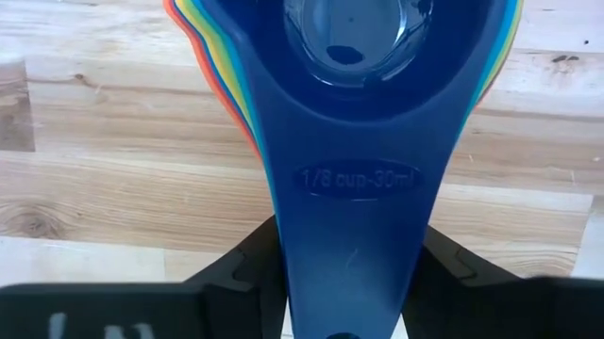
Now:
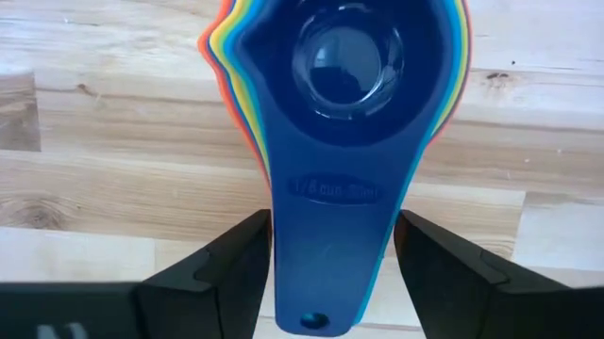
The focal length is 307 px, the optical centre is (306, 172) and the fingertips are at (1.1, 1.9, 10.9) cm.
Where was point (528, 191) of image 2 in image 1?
[597, 195]
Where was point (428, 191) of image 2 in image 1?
[476, 194]
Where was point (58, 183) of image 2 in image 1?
[55, 187]
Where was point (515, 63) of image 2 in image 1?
[589, 43]
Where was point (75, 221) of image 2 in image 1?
[76, 230]
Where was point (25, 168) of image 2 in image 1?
[19, 170]
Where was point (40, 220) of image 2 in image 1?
[36, 229]
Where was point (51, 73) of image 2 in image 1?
[44, 62]
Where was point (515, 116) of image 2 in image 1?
[585, 106]
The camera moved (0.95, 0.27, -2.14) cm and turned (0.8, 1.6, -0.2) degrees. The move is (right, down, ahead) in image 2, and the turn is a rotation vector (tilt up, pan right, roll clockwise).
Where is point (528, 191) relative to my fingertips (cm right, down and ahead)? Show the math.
Same point in image 1: (597, 195)
Lens distortion: small
Corrected for the turn = (597, 195) rotated by (-0.8, -1.6, 0.2) degrees = (581, 200)
Disparity in x = 581 - 528 = 53 px
Pixels from centre = 581 - 306 = 275 px
Depth = (focal length * move right - pixels from centre * move ahead) / disparity = (307 * 0.95 - 275 * (-2.14)) / 53 = (291.65 - (-588.5)) / 53 = 880.15 / 53 = 16.6 cm
Right of the camera: about 12.2 cm
Down from the camera: about 1.1 cm
Offset = (right, down, depth) - fingertips = (12.2, 1.1, 16.6) - (1.1, 1.9, 10.9) = (11.1, -0.8, 5.7) cm
Between the fingers? no
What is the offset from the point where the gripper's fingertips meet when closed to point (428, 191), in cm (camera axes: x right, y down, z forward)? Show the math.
Same point in image 1: (476, 194)
Lens distortion: small
Corrected for the turn = (476, 194) rotated by (-0.8, -1.6, 0.2) degrees = (465, 199)
Disparity in x = 465 - 428 = 37 px
Pixels from centre = 465 - 306 = 159 px
Depth = (focal length * move right - pixels from centre * move ahead) / disparity = (307 * 0.95 - 159 * (-2.14)) / 37 = (291.65 - (-340.26)) / 37 = 631.91 / 37 = 17.1 cm
Right of the camera = (x - centre x) * depth / focal length = (428 - 306) * 17.1 / 307 = 6.8 cm
Down from the camera = (y - centre y) * depth / focal length = (191 - 172) * 17.1 / 307 = 1.1 cm
Offset = (right, down, depth) - fingertips = (6.8, 1.1, 17.1) - (1.1, 1.9, 10.9) = (5.7, -0.8, 6.2) cm
Between the fingers? no
